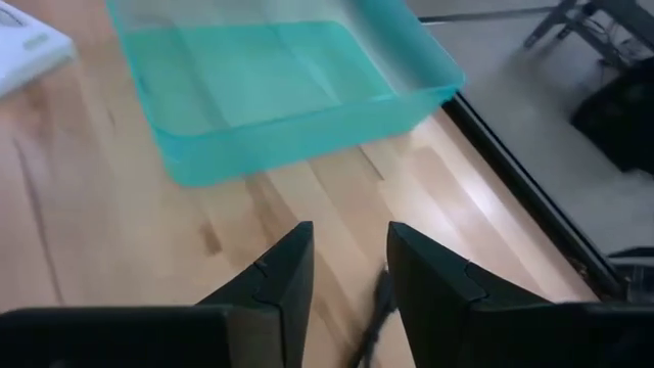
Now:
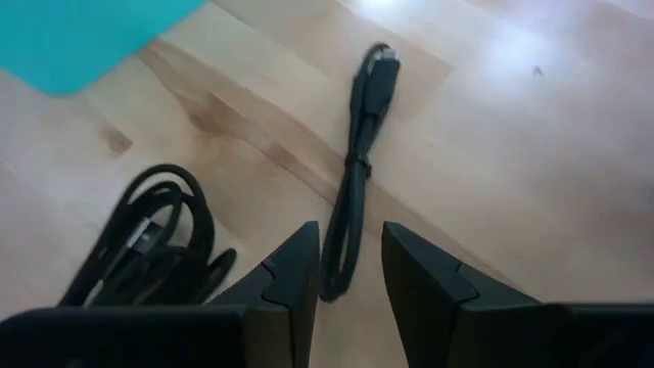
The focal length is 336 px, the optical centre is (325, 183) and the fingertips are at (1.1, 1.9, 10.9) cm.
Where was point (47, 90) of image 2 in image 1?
[180, 182]
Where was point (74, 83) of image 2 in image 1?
[198, 182]
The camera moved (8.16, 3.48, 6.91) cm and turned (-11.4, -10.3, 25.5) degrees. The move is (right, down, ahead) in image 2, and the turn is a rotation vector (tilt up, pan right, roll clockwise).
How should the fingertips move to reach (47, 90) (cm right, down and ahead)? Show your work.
Match in image 1: (180, 182)
Lens distortion: small
With the camera's turn undone = (180, 182) rotated by (11.4, 10.3, -25.5) degrees = (244, 165)
Parallax in x = 244 − 47 = 197 px
Pixels from centre = 244 − 325 = -81 px
Depth = (focal length × move right − pixels from centre × move ahead) / parallax = (336 × 8.16 − (-81) × 6.91) / 197 = (2741.76 − (-559.71)) / 197 = 3301.47 / 197 = 16.8 cm
Right of the camera ≈ -14.1 cm
Down from the camera ≈ -4.7 cm
From the fingertips = (right, down, depth) − fingertips = (-14.1, -4.7, 16.8) − (1.1, 1.9, 10.9) = (-15.2, -6.6, 5.9) cm
If I closed now, would that point be between the fingertips? no
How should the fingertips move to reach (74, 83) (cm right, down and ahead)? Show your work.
Match in image 1: (198, 182)
Lens distortion: small
With the camera's turn undone = (198, 182) rotated by (11.4, 10.3, -25.5) degrees = (258, 158)
Parallax in x = 258 − 74 = 184 px
Pixels from centre = 258 − 325 = -67 px
Depth = (focal length × move right − pixels from centre × move ahead) / parallax = (336 × 8.16 − (-67) × 6.91) / 184 = (2741.76 − (-462.97)) / 184 = 3204.73 / 184 = 17.4 cm
Right of the camera ≈ -13.2 cm
Down from the camera ≈ -5.3 cm
From the fingertips = (right, down, depth) − fingertips = (-13.2, -5.3, 17.4) − (1.1, 1.9, 10.9) = (-14.3, -7.2, 6.5) cm
If I closed now, would that point be between the fingertips? no
